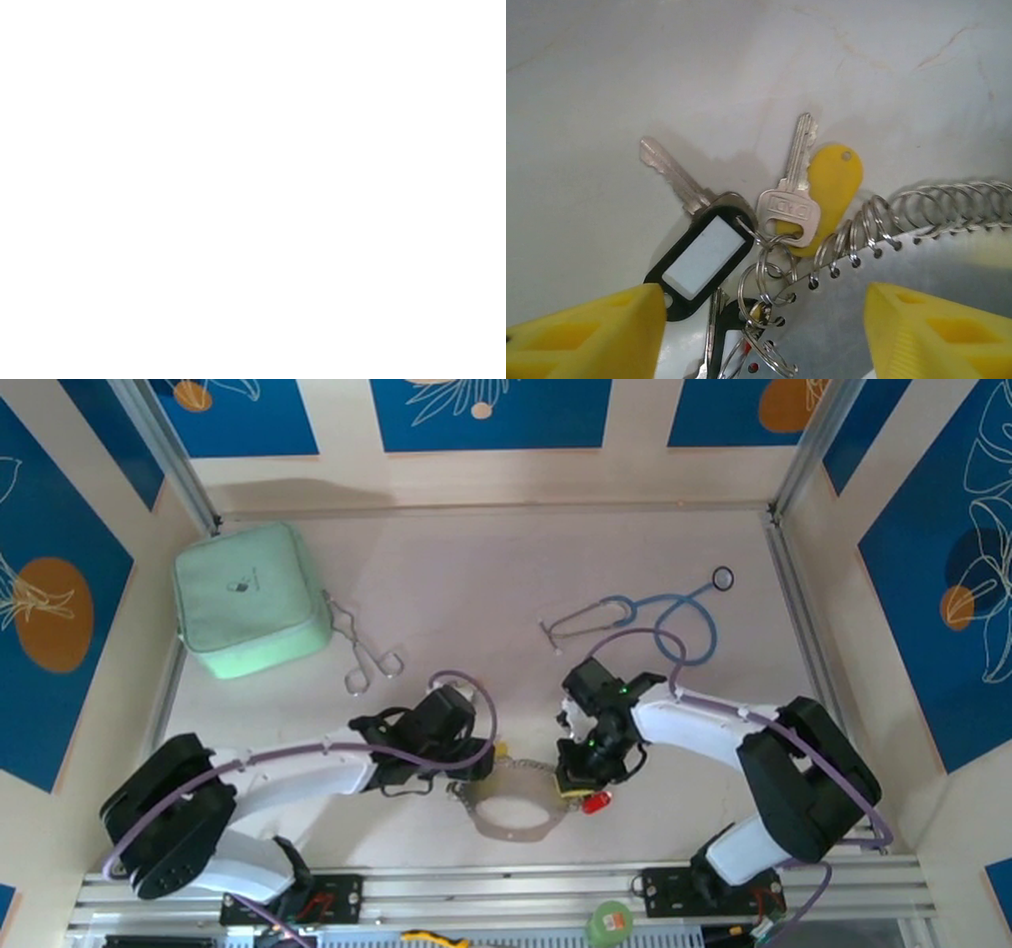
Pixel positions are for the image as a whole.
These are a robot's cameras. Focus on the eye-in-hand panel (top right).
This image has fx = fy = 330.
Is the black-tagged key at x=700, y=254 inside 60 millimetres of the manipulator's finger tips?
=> yes
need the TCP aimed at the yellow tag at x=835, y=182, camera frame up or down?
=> up
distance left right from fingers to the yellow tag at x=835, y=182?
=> 30 millimetres to the right
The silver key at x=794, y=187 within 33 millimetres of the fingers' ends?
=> no
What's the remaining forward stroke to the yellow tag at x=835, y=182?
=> 54 millimetres
